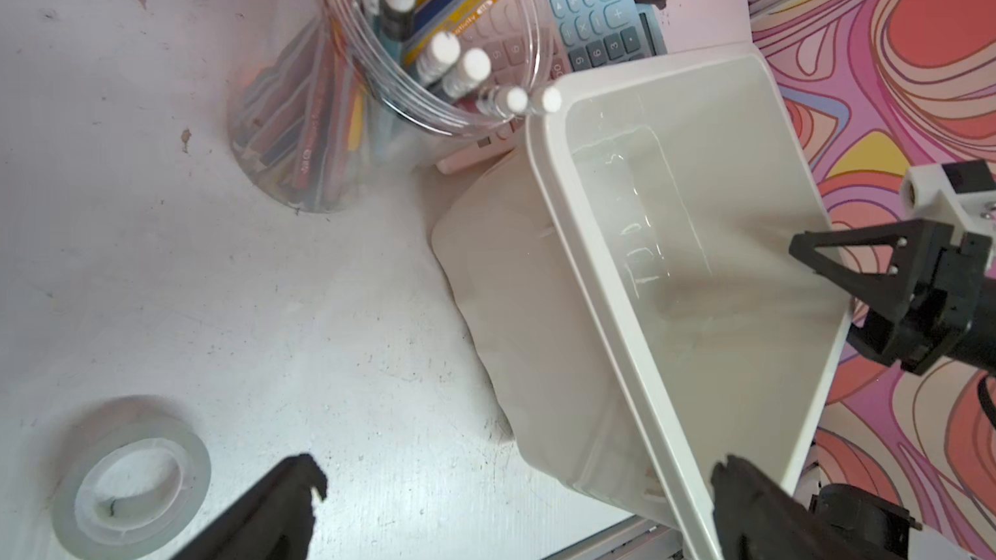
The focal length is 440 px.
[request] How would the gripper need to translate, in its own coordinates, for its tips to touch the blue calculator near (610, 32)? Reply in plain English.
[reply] Should be 8.5 cm to the right, 6.5 cm up and 33.9 cm forward.
